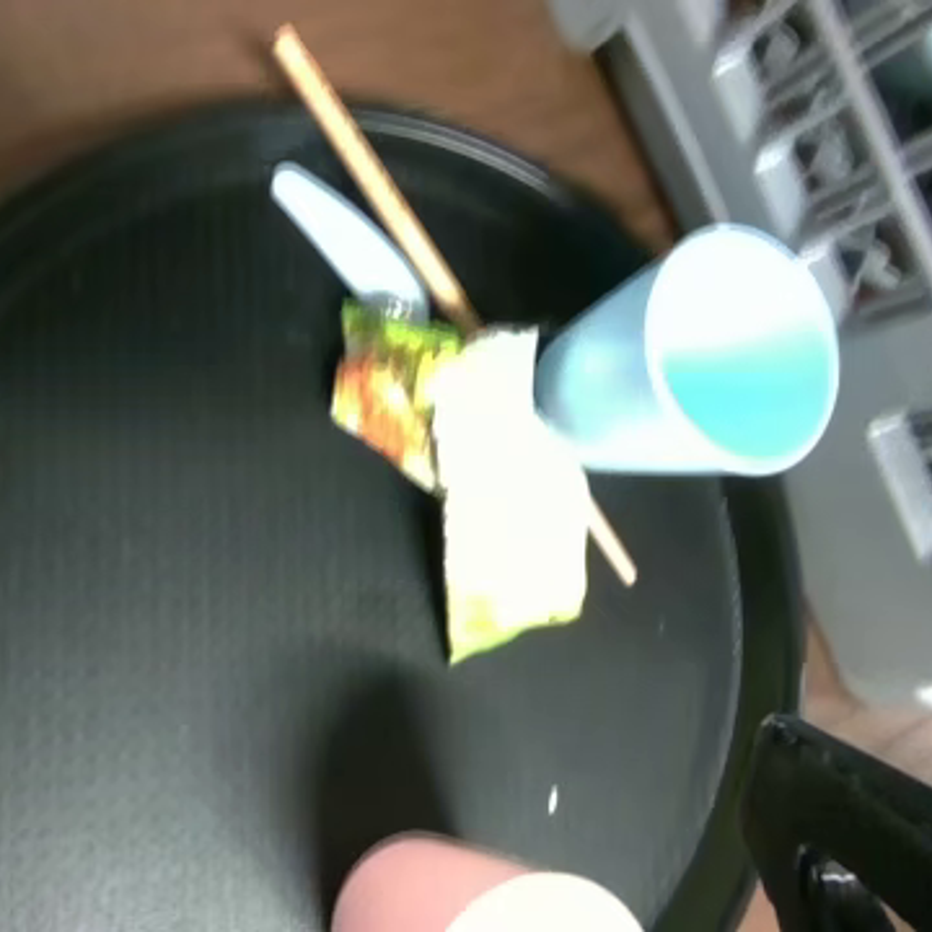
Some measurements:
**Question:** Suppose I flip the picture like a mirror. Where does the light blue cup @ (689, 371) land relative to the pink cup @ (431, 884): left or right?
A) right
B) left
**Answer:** B

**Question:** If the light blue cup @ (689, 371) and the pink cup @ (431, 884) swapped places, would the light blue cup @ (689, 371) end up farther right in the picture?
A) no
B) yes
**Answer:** A

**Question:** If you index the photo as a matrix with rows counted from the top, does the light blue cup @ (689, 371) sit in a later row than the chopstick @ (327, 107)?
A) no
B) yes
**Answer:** B

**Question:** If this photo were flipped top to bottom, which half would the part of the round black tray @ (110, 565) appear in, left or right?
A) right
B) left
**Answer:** B

